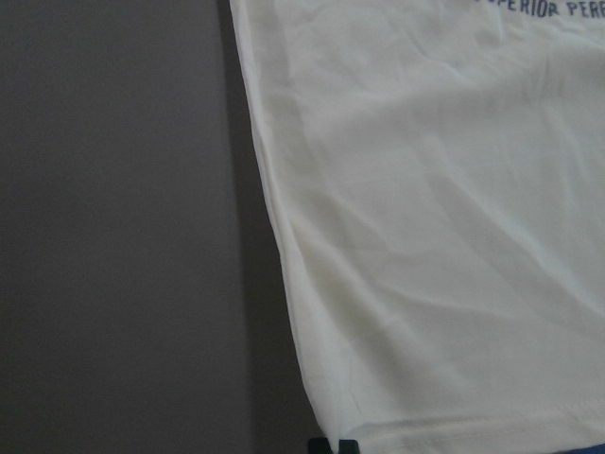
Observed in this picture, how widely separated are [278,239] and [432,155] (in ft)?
0.29

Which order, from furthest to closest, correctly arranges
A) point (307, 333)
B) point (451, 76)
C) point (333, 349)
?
point (451, 76)
point (333, 349)
point (307, 333)

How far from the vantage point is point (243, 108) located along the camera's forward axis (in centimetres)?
21.8

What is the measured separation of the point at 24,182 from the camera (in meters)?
0.20

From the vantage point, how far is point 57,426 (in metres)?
0.18

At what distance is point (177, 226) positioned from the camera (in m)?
0.20

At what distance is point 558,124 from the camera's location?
23.3cm

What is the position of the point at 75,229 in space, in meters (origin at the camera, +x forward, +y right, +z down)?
(0.199, -0.103, 0.000)

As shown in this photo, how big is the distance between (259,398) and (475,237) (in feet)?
0.42

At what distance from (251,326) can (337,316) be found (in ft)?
0.13

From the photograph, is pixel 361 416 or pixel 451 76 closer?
pixel 361 416

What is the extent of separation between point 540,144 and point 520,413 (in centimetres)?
13.5

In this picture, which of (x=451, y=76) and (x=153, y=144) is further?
(x=451, y=76)

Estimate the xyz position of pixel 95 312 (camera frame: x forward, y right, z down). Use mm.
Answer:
(194, -92, 37)

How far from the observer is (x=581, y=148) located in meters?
0.23

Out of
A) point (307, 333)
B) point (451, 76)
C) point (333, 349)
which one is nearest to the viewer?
point (307, 333)

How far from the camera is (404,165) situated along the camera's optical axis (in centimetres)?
22.0

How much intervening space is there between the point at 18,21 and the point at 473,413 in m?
0.29

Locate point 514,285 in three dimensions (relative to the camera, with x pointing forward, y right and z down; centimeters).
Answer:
(21.6, 10.4, 2.7)

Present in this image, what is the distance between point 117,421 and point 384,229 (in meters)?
0.15

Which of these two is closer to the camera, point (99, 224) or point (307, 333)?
point (307, 333)

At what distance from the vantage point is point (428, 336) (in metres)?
0.21

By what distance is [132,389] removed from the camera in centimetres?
19.0
